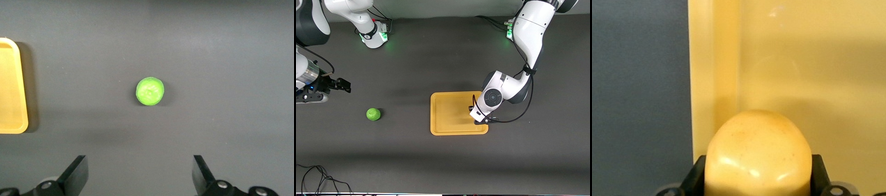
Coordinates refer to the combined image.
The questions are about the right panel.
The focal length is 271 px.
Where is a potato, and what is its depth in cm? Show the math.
Position in the image: (757, 167)
Edge pixels: (705, 175), (811, 177)
Size in the image = sqrt((811 - 705)^2 + (177 - 175)^2) = 106 px
Actual size ≈ 5.1 cm
Depth = focal length * actual size / size in the image = 271 * 5.1 / 106 = 13.0 cm
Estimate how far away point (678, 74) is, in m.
0.19
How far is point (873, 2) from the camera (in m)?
0.17
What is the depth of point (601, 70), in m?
0.19
